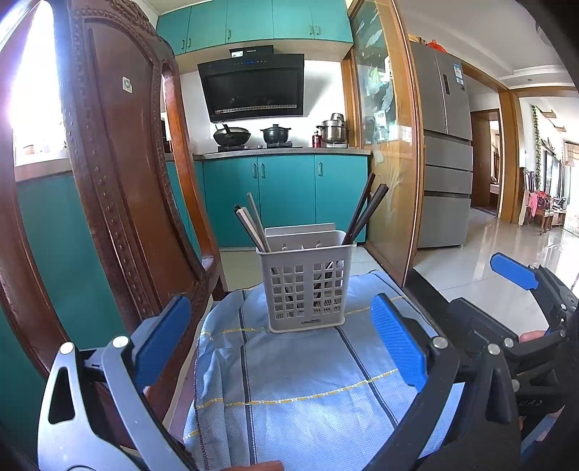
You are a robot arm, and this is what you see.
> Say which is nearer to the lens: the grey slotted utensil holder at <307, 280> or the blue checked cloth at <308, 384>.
the blue checked cloth
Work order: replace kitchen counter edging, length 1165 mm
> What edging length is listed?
The listed edging length is 1165 mm.
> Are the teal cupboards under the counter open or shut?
The teal cupboards under the counter are shut.
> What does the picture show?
A grey slotted basket holding dark-handled utensils stands on a cloth-covered table, with a kitchen behind it and gripper fingers in the foreground.
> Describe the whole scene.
A slotted grey basket with several long-handled items sits on a table covered by a blue cloth with dark and yellow lines, beside carved wooden chairs. Behind it is a kitchen with teal cupboards, pots on the counter and a tall grey fridge. Black gripper fingers with blue pads reach in from the lower edges, and a bright tiled room opens on the right.
